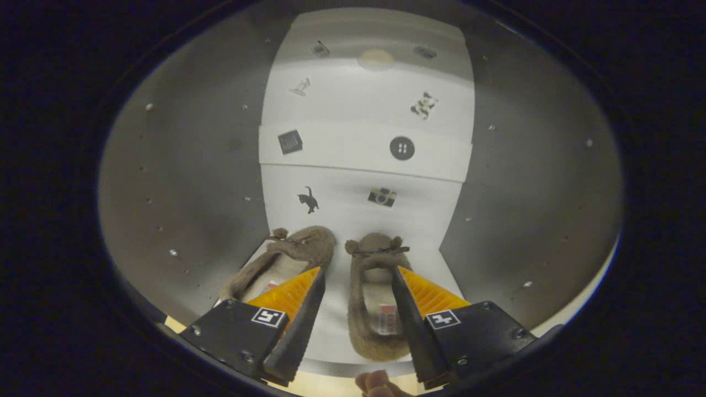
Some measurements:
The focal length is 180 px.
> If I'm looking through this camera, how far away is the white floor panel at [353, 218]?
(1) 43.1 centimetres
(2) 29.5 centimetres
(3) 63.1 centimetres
2
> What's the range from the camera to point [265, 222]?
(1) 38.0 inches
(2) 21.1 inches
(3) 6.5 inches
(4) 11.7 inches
4
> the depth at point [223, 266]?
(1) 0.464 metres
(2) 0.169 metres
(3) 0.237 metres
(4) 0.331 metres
2
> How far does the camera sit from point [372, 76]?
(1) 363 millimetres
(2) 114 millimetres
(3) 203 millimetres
3
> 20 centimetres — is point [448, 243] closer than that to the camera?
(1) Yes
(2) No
2
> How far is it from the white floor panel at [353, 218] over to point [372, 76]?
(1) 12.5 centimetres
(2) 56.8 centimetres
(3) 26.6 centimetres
3
